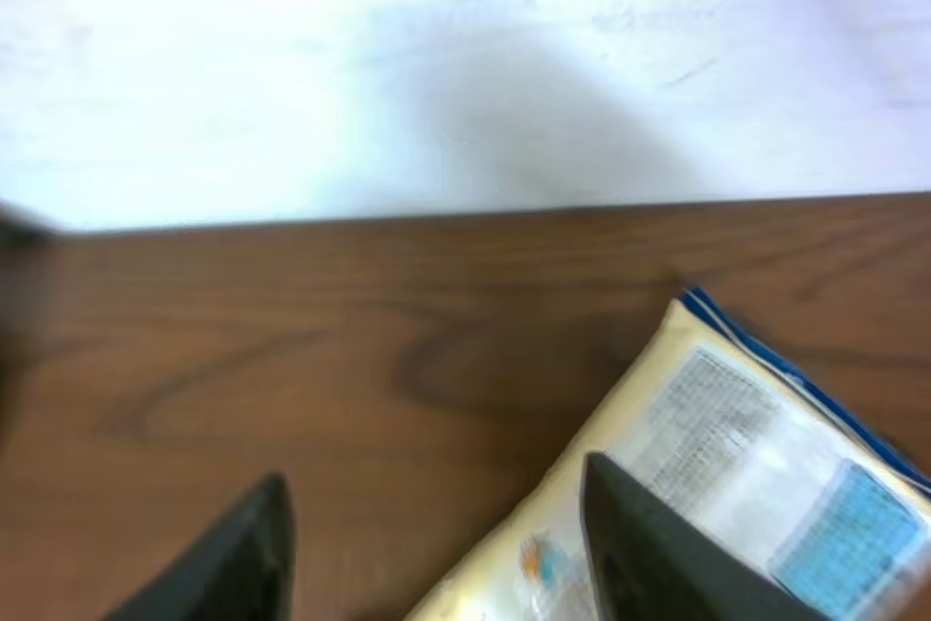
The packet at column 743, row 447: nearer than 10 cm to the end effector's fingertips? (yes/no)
No.
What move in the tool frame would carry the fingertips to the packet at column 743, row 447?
Right 14.5 cm, down 9.1 cm, forward 13.2 cm.
